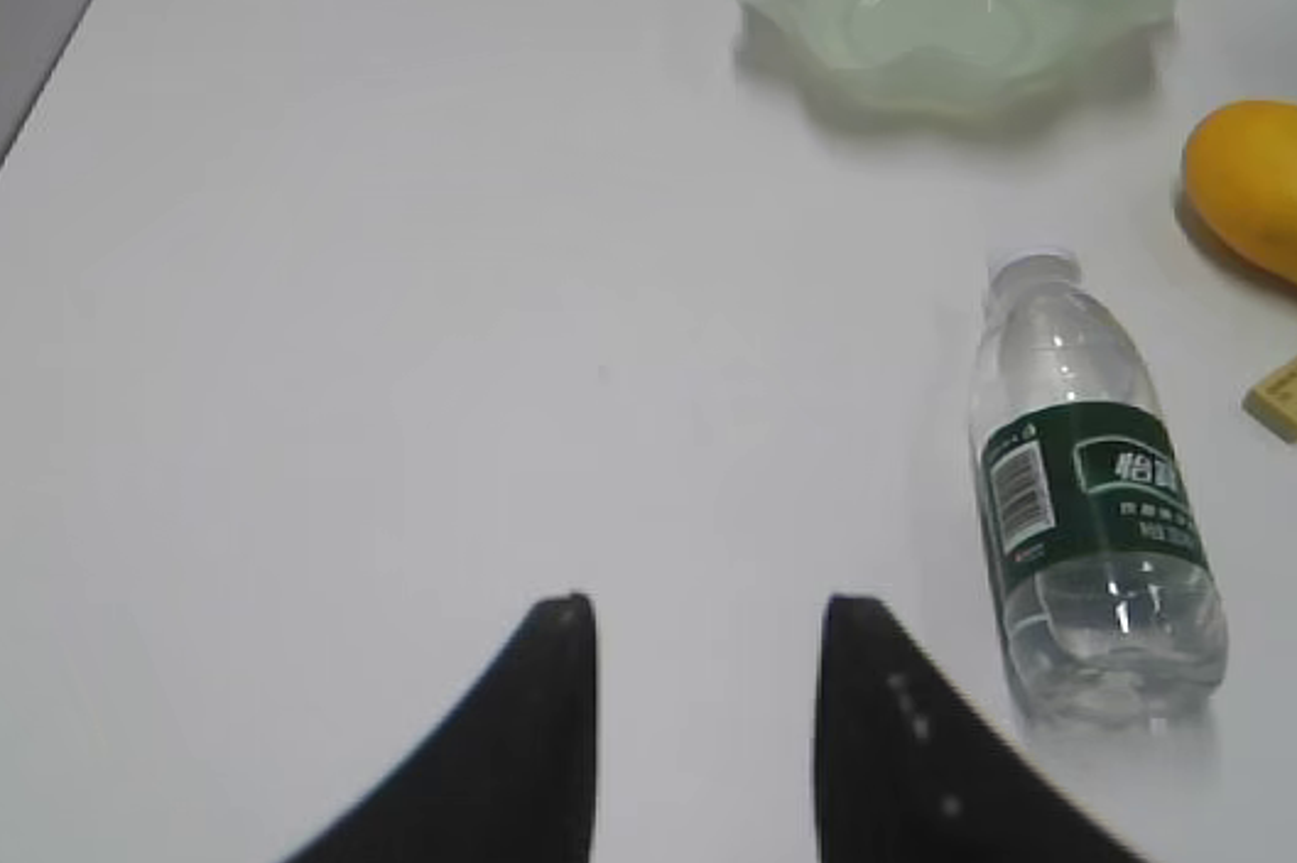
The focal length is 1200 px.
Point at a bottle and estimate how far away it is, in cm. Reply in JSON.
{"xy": [1109, 601], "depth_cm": 33.8}
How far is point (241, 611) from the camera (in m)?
0.397
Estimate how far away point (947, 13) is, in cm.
60.3
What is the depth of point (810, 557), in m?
0.405
